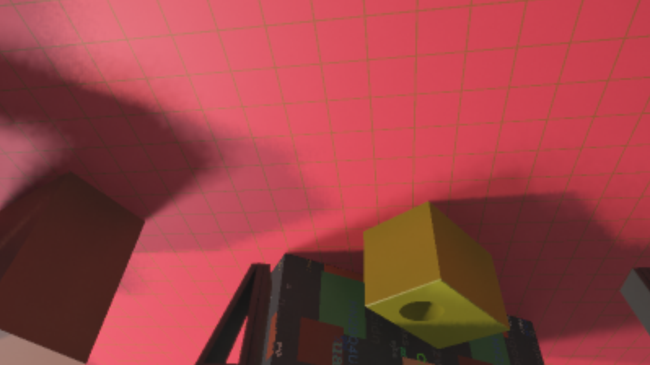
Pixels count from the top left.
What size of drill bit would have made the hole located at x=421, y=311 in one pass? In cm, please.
2.1
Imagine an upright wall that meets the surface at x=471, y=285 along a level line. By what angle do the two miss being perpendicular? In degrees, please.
90
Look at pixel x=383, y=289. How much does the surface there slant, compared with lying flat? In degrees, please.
89
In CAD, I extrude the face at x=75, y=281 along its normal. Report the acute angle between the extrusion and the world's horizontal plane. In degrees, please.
0
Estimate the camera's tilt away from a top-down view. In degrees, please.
49
